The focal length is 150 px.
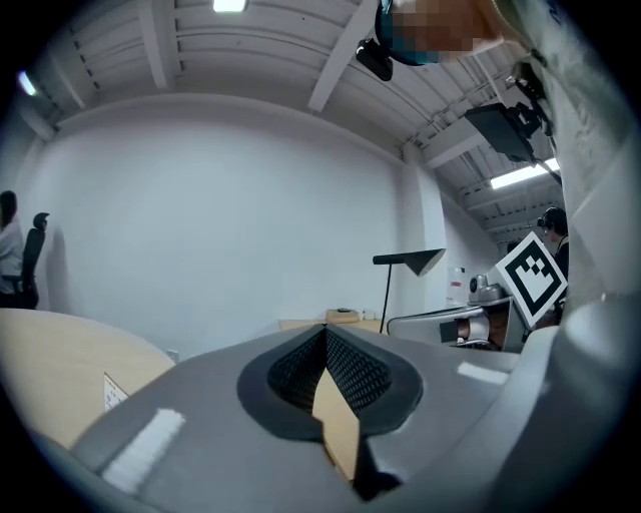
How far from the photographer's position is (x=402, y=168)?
5.559ft

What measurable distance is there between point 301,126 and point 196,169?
39.89 inches

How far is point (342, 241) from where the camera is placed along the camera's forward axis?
126.0 centimetres

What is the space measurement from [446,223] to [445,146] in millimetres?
1280

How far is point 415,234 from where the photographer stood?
148.9cm

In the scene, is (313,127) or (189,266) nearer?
(189,266)

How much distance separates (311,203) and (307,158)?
0.43m

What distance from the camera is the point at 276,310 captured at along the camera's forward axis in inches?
40.05

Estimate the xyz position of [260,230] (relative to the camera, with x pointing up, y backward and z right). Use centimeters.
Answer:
(15.9, -101.9, -41.5)

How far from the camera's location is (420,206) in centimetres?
146.7

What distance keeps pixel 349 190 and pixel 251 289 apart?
1166 millimetres

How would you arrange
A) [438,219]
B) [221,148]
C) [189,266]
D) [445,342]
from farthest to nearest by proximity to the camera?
[438,219] > [221,148] > [189,266] > [445,342]

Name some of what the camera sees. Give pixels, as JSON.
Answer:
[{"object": "card stand", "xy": [114, 390]}]

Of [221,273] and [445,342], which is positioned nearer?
[445,342]

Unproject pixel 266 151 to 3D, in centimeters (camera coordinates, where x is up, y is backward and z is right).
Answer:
(83.2, -106.2, -43.2)

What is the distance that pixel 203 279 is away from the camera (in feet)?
2.77

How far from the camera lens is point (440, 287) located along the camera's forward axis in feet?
4.71

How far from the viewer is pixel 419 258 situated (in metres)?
0.52
